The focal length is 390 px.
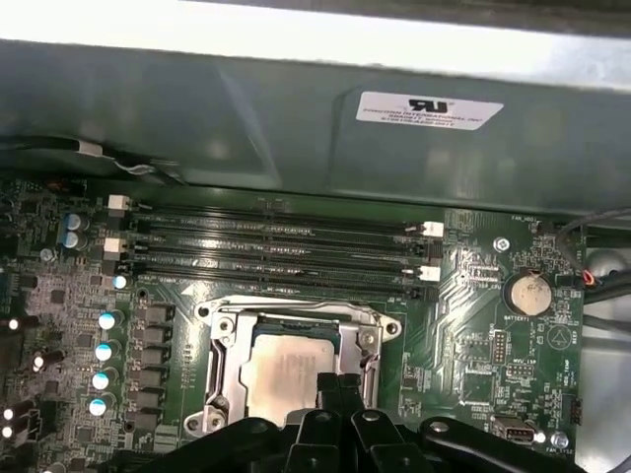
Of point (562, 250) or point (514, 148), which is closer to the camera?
point (514, 148)

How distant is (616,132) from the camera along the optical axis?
0.091 m

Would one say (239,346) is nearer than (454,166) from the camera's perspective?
No

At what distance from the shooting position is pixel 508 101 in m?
0.079

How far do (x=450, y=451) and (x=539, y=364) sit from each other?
0.395 ft

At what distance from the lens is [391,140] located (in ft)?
0.365

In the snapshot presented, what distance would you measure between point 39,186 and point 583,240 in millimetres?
279

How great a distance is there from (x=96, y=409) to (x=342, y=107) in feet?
0.598

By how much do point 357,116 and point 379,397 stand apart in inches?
5.79

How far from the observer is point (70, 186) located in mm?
193

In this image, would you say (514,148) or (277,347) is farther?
(277,347)

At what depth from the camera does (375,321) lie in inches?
7.55

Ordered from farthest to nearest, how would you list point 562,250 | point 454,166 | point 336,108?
point 562,250, point 454,166, point 336,108

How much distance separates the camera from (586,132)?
0.093m

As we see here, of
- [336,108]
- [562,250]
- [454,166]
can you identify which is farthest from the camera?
[562,250]

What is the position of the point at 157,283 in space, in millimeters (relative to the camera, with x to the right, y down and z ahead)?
(-78, 21, 196)

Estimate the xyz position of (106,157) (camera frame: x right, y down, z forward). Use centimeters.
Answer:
(-8.6, -3.5, 16.3)

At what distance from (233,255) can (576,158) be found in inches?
5.75

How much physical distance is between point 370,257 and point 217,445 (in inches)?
4.66

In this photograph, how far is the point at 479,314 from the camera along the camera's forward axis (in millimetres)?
195

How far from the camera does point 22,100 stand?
0.112 meters

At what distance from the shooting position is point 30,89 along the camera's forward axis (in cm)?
10.3

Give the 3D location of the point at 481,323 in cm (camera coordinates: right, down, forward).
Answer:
(8.4, 4.1, 19.5)
